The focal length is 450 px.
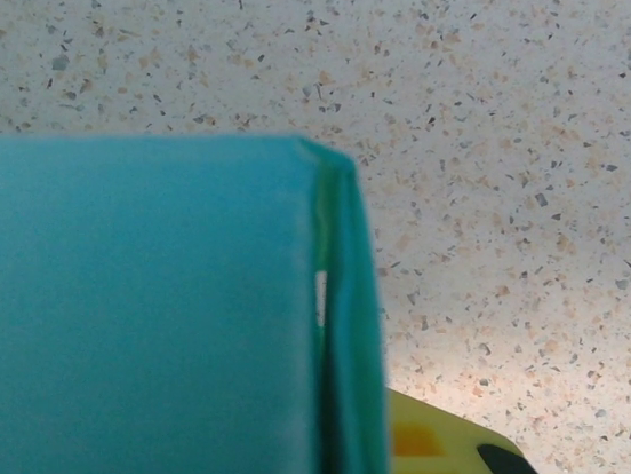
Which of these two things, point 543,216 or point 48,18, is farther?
point 543,216

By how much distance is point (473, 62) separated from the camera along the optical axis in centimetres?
14.4

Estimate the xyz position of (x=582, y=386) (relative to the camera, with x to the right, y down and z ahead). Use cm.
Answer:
(8.8, 4.9, 14.8)

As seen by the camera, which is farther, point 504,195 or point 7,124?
point 504,195

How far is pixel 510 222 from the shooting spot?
0.476ft

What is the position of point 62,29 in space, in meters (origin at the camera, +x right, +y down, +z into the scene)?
(-0.074, -0.060, 0.127)

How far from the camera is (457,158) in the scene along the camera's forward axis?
143mm

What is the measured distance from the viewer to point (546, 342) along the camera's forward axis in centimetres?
14.6

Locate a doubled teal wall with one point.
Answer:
(349,330)

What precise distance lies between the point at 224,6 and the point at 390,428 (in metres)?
0.124

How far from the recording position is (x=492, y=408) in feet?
0.469

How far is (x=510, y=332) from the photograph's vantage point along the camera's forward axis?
14.4 cm

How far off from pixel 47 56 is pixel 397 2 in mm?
107

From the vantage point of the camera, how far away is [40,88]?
0.126 m

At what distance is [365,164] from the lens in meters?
0.139

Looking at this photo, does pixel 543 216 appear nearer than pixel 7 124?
No

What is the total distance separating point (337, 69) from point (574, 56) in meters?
0.082
